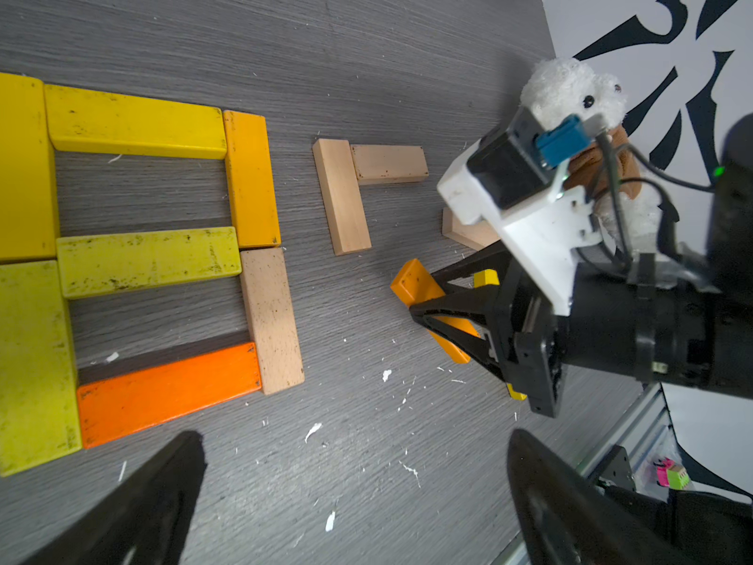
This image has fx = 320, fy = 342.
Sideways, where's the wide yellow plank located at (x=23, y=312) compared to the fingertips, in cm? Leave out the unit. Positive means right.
-15.5
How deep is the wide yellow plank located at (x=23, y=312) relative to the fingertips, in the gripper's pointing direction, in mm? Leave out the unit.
64
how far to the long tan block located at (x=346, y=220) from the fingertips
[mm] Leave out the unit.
184
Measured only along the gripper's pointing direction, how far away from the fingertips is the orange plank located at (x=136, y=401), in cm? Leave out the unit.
5.8
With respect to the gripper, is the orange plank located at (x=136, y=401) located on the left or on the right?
left
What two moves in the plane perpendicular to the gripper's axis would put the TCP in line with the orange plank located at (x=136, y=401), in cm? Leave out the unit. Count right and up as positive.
[-11.2, -4.5]
